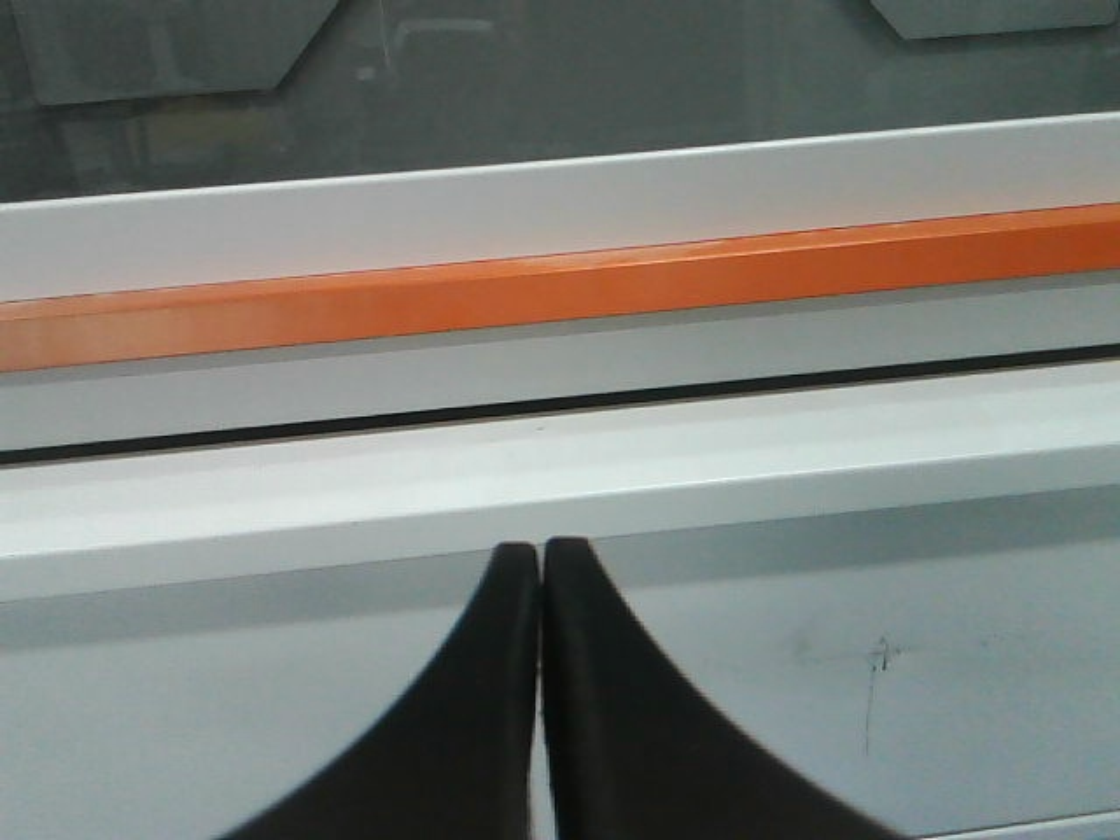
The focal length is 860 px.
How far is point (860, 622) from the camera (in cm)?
35.9
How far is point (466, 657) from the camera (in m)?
0.086
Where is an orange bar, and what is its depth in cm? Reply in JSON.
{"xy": [846, 261], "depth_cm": 33.3}
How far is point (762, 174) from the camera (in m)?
0.339
